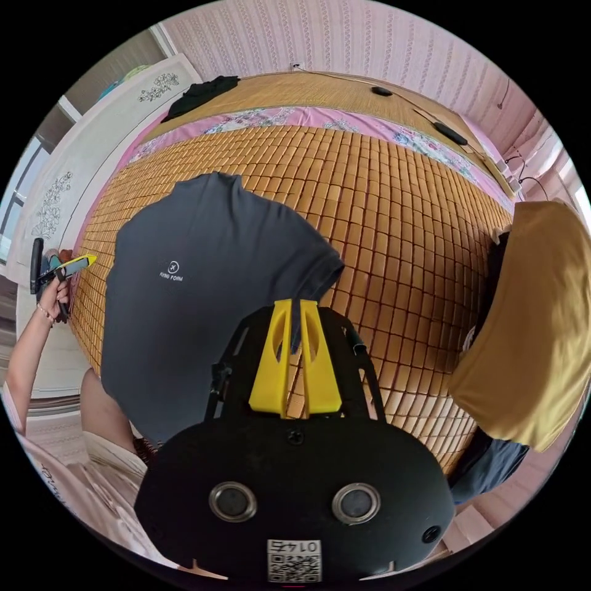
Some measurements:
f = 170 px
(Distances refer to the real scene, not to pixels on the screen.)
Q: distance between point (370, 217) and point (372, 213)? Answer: 9 millimeters.
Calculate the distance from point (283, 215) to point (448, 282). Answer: 298 millimeters.
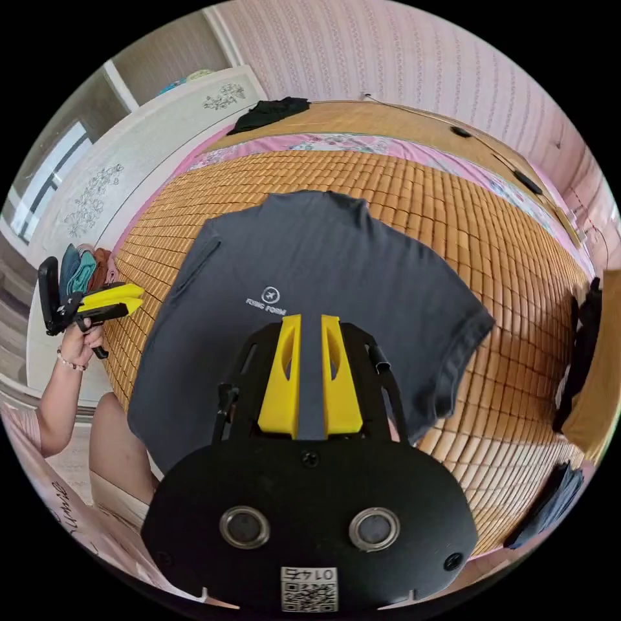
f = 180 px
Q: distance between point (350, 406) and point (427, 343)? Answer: 172 millimeters.
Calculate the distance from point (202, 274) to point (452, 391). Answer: 409 millimeters.
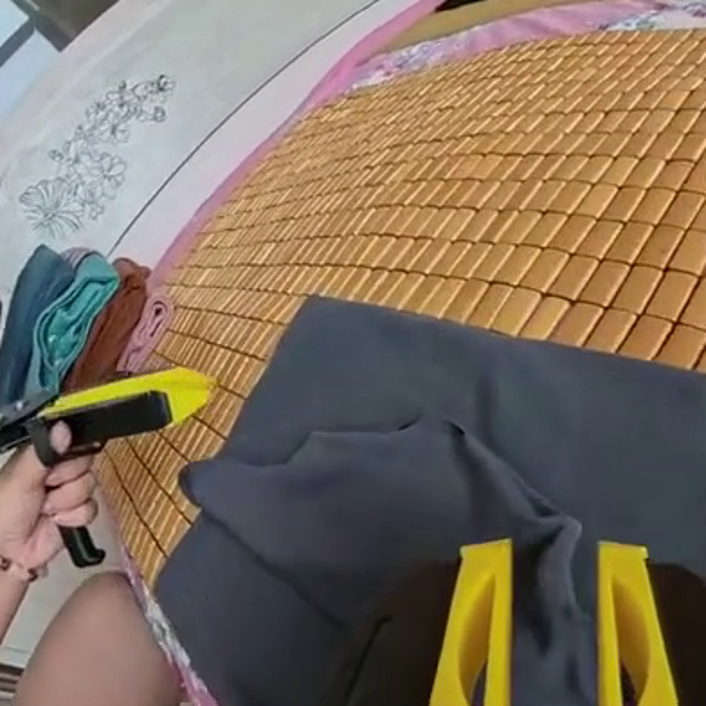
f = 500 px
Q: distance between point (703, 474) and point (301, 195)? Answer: 657 millimeters.
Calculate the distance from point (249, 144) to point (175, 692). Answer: 1080 millimeters.
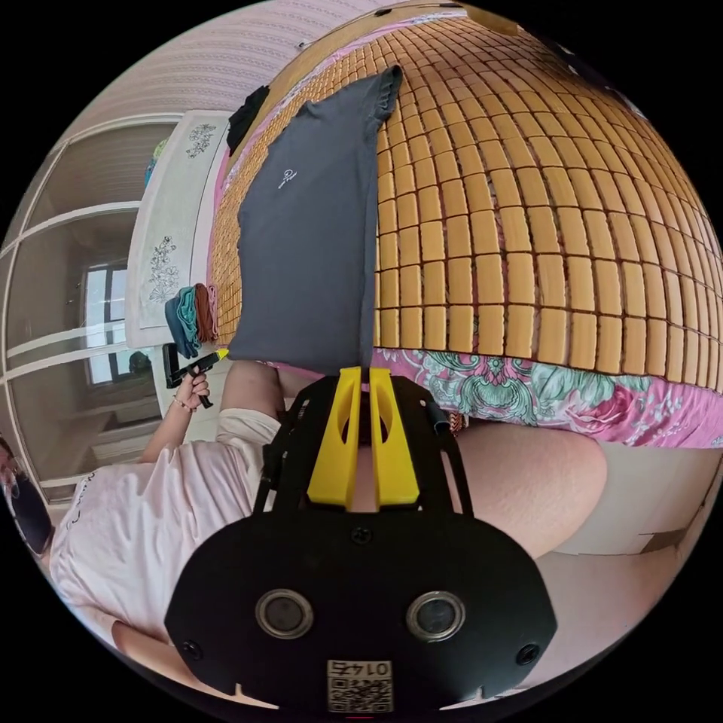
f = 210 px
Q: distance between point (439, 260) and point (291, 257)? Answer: 238 millimeters.
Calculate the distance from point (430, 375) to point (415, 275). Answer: 91 millimeters.
